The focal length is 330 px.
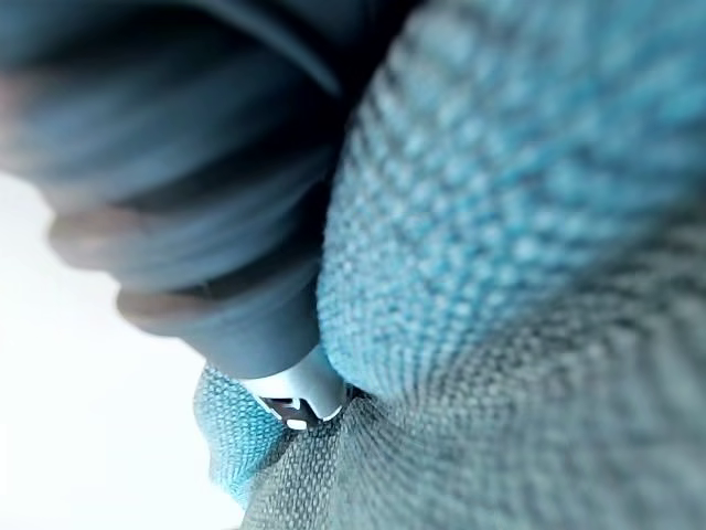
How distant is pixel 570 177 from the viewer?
36 mm

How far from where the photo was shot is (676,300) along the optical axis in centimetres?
3.2

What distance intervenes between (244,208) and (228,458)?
84mm

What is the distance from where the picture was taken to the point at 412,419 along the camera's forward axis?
62 mm

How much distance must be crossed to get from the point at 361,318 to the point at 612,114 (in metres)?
0.045

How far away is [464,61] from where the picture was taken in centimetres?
3.7

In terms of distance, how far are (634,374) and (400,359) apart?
3.3 cm

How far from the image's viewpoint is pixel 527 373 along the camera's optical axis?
0.146 feet

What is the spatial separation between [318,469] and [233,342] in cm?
4.1

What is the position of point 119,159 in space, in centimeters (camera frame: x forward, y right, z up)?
(4.2, -2.9, 1.5)

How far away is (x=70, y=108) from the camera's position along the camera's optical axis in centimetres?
3.8

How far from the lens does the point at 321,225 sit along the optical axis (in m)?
0.065

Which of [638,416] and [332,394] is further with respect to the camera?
[332,394]

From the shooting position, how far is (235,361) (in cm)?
7.2

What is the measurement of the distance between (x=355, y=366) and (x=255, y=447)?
0.050 m

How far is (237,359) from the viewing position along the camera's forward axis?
0.236ft

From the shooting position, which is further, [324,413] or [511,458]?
[324,413]

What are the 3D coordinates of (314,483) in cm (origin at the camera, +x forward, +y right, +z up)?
(8.1, -0.8, -4.9)

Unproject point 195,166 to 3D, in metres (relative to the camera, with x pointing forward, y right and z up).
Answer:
(0.046, -0.021, 0.016)

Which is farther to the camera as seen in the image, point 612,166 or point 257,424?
point 257,424

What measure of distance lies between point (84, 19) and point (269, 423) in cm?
9.1
